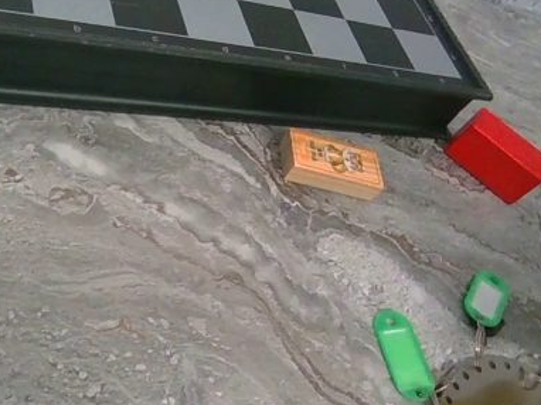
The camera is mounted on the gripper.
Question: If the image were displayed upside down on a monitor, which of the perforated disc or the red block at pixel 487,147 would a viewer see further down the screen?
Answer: The red block

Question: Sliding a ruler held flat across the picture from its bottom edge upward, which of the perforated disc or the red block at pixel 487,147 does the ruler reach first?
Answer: The perforated disc

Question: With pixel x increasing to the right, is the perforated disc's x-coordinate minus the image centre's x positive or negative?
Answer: Positive

